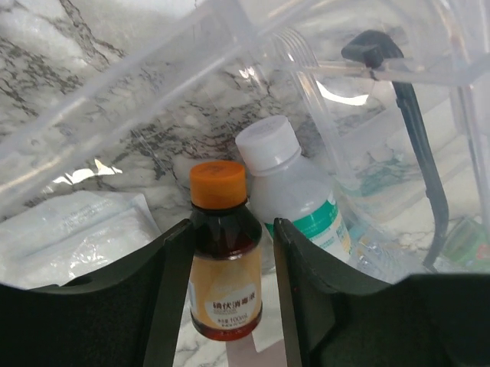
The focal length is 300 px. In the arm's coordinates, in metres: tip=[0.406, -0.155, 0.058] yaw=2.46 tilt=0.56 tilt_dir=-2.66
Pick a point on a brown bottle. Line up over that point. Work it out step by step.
Brown bottle: at (226, 267)
Going straight down, the gripper lands at: (233, 224)
Error right in the image ≈ -0.005 m
Error up in the image ≈ -0.019 m
Image right, in the arm's axes = (cos(yaw), sin(yaw)) = (cos(2.46), sin(2.46)) = (-0.777, 0.630)
Image up, in the arm's axes = (-sin(yaw), cos(yaw)) = (-0.630, -0.777)
Move = error right × image right + error up × image up = -0.005 × (-0.777, 0.630) + (-0.019) × (-0.630, -0.777) = (0.016, 0.012) m
New position = tip + move = (0.406, -0.155) + (0.016, 0.012) = (0.422, -0.143) m
Length of the move = √(0.016² + 0.012²) = 0.02000 m
Lined up to begin with (within 0.02 m)? 0.02000 ≥ 0.02, so no
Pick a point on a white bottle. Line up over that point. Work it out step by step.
White bottle: at (295, 192)
Going straight down, the gripper lands at: (233, 224)
Error right in the image ≈ 0.031 m
Error up in the image ≈ 0.016 m
Image right, in the arm's axes = (cos(yaw), sin(yaw)) = (cos(2.46), sin(2.46)) = (-0.777, 0.630)
Image up, in the arm's axes = (-sin(yaw), cos(yaw)) = (-0.630, -0.777)
Move = error right × image right + error up × image up = 0.031 × (-0.777, 0.630) + 0.016 × (-0.630, -0.777) = (-0.034, 0.007) m
New position = tip + move = (0.406, -0.155) + (-0.034, 0.007) = (0.372, -0.148) m
Length of the move = √((-0.034)² + 0.007²) = 0.035 m
Lined up to begin with (within 0.02 m)? 0.035 ≥ 0.02, so no
